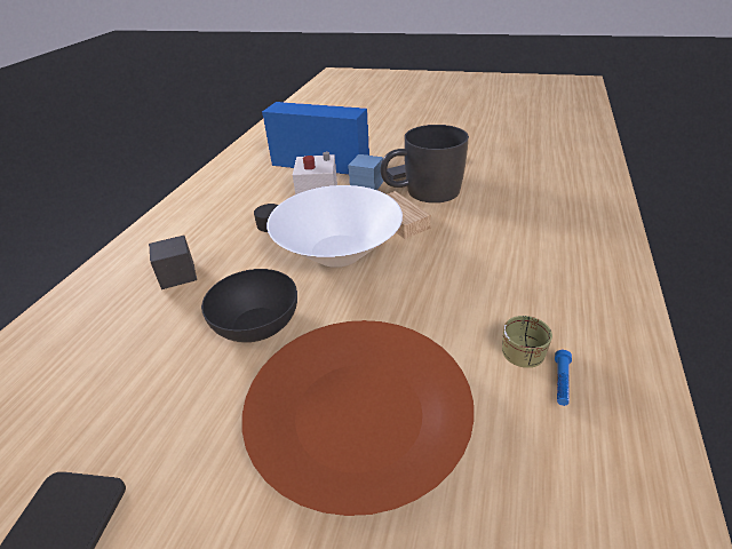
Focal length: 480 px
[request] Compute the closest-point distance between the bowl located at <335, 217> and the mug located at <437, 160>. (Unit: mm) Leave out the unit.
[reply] 62
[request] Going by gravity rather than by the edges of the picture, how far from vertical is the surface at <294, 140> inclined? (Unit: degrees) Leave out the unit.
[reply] 0
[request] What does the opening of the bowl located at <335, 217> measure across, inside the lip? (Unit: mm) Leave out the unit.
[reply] 163
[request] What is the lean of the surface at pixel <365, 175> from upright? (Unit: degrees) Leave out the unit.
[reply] 0
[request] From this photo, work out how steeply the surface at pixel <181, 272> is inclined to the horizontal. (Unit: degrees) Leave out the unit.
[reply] 90
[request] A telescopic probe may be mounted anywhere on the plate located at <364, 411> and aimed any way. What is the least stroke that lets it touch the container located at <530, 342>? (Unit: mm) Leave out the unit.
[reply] 56
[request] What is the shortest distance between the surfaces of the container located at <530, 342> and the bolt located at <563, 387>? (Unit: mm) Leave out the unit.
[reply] 7
